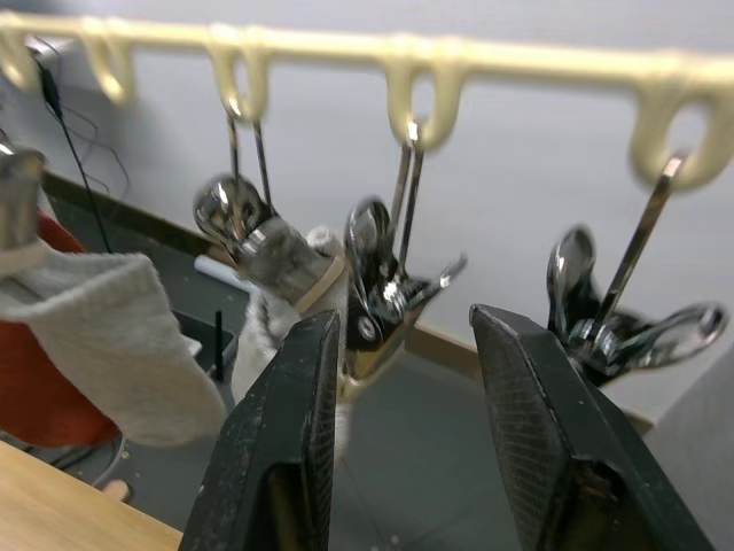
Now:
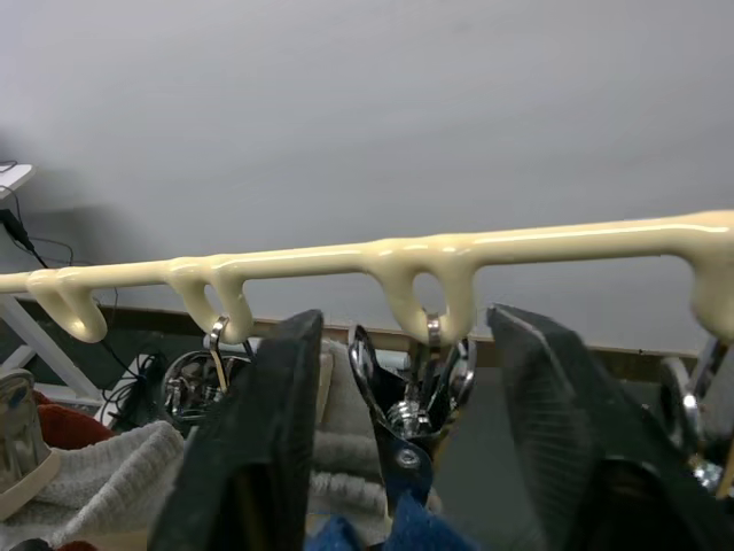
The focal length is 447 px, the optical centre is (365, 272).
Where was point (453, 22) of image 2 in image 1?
[531, 27]
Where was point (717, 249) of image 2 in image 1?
moved
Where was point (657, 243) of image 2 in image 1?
moved
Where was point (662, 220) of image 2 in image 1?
moved
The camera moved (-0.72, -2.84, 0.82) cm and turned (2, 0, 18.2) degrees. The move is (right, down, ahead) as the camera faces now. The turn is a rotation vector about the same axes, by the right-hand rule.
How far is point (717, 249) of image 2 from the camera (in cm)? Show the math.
Same point in image 1: it moved, so can't triangulate
Estimated depth: about 8.3 cm
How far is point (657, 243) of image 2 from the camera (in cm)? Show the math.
Same point in image 1: it moved, so can't triangulate
Estimated depth: about 8.5 cm
